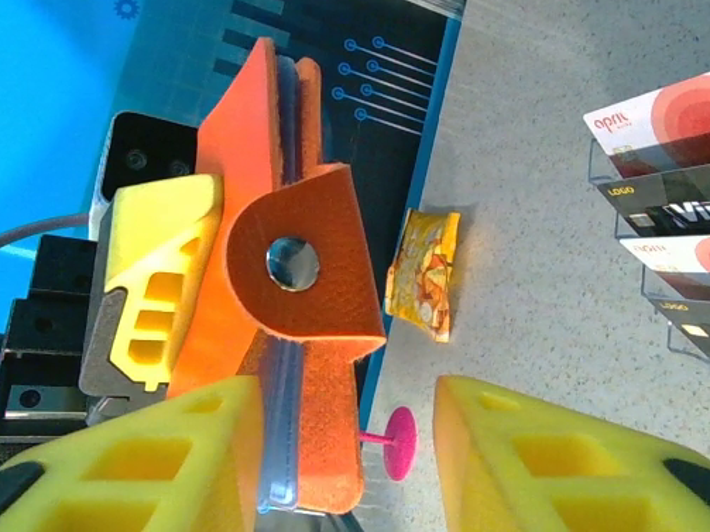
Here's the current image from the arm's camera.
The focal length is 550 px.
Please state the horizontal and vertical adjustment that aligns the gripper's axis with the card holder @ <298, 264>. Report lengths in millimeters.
9 mm left, 16 mm up
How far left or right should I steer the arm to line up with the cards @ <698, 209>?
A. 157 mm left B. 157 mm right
B
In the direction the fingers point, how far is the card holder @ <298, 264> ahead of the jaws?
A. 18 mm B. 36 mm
A
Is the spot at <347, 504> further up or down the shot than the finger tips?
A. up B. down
B
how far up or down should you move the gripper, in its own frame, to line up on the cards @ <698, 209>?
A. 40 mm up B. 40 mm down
B
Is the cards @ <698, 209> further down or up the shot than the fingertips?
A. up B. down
A
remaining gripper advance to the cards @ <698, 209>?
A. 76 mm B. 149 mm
B
